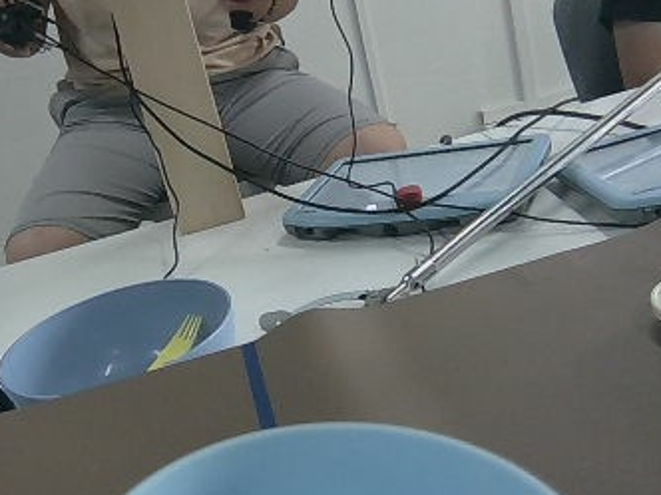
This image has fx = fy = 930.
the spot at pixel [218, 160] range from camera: 120 cm
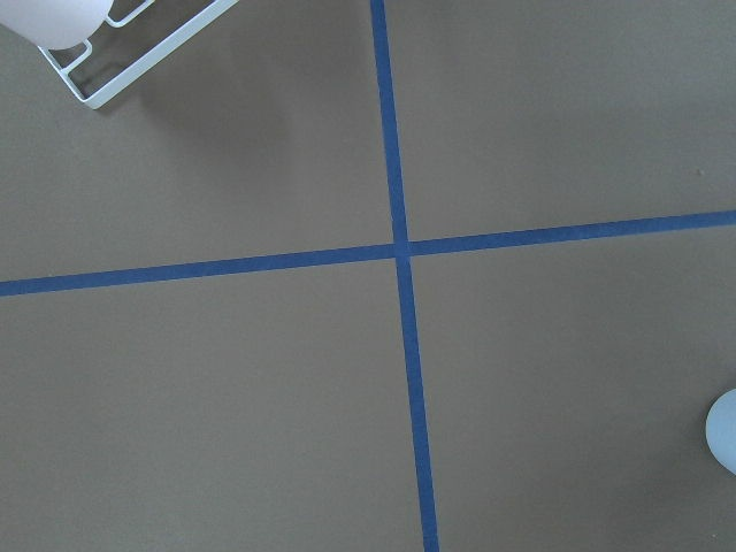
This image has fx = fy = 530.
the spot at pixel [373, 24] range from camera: 37 cm
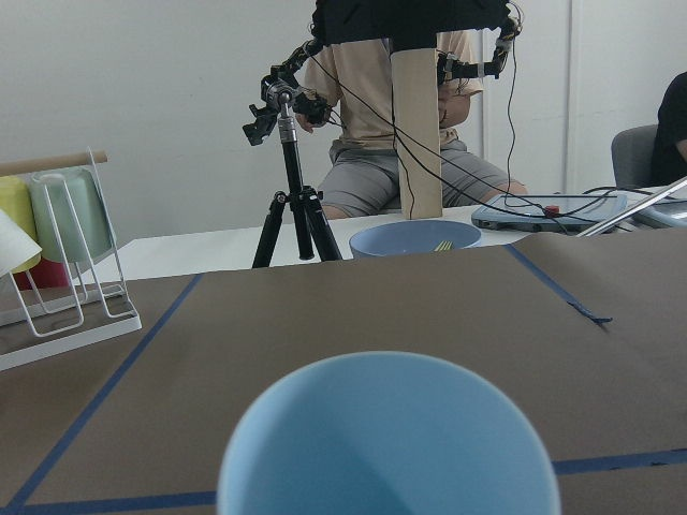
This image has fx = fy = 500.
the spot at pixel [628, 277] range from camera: 50 cm
